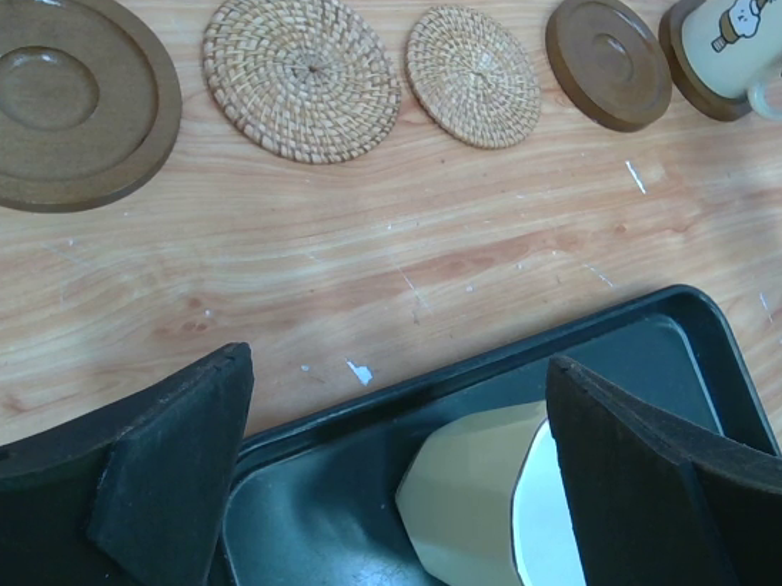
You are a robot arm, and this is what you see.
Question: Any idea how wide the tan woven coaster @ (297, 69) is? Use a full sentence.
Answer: From the image, the width of the tan woven coaster @ (297, 69) is estimated at 10.6cm.

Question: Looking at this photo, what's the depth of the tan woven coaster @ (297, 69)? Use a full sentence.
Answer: From where the picture was taken, the tan woven coaster @ (297, 69) is about 29.4cm away.

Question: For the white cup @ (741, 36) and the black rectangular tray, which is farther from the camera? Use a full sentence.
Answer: Given the white cup @ (741, 36) and the black rectangular tray, the farther one from the lens is the white cup.

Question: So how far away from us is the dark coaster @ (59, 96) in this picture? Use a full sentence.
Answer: The dark coaster @ (59, 96) lies at roughly 24.1cm from the camera.

